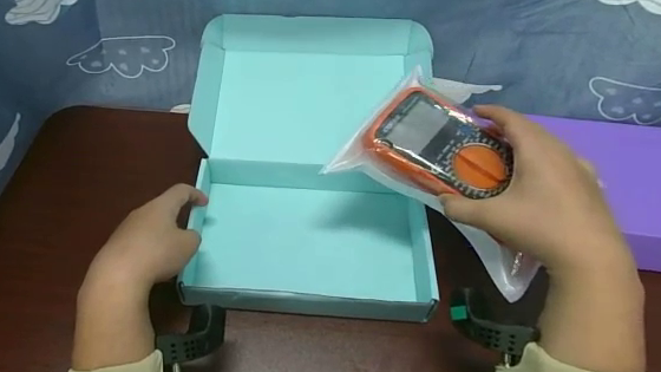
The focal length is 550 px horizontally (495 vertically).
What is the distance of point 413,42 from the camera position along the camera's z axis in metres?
0.65

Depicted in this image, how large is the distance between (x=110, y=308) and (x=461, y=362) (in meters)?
0.31

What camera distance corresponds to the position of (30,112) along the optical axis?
23.96 inches

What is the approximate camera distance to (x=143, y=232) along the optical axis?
1.390 ft

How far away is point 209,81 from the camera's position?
0.60 metres

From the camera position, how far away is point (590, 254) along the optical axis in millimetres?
387

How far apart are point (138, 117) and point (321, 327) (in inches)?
25.15

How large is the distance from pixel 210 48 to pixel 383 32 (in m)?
0.21

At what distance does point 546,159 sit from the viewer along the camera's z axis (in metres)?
0.41

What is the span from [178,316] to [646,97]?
1.805 ft

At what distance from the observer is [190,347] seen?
416mm

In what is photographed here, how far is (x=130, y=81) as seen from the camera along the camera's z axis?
2.208ft

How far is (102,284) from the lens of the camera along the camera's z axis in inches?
15.36

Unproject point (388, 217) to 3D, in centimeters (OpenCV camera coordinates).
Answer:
(5.9, 3.5, 59.7)

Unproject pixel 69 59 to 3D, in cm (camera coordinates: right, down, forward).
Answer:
(-30.9, -16.5, 60.0)

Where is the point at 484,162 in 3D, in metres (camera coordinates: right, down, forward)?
(0.124, -0.024, 0.472)
